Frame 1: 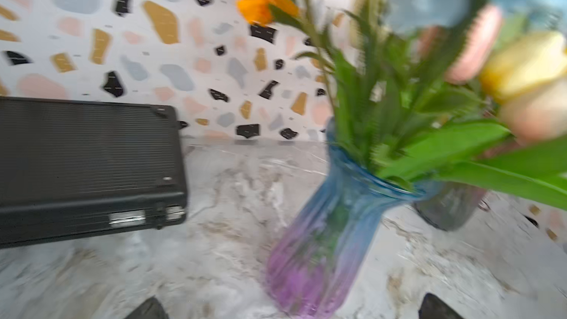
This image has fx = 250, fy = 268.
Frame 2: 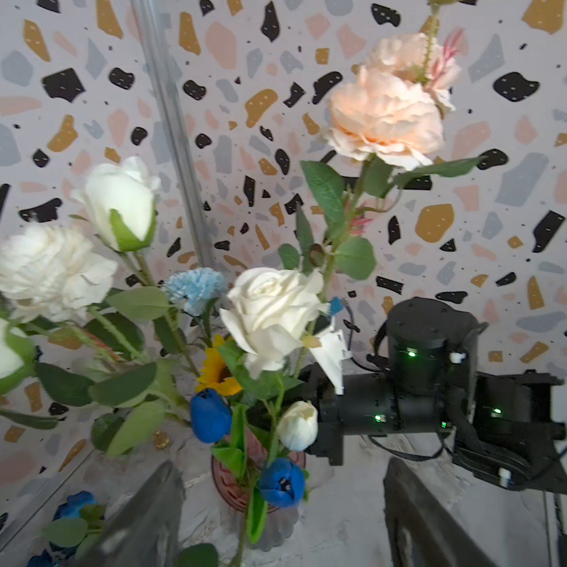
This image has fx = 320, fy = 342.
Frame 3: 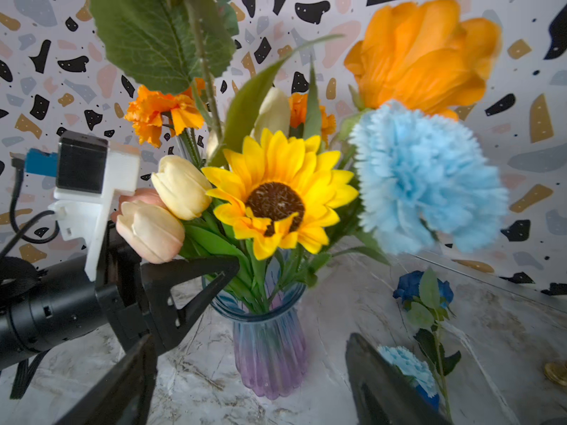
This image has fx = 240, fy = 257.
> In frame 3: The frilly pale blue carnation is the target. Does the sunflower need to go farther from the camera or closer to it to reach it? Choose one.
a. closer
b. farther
a
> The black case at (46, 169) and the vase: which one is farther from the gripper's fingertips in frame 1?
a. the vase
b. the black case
b
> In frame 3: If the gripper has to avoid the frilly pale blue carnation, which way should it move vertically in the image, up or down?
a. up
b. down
b
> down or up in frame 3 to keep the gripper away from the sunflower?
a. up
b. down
b
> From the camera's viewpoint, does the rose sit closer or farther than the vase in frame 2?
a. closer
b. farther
a
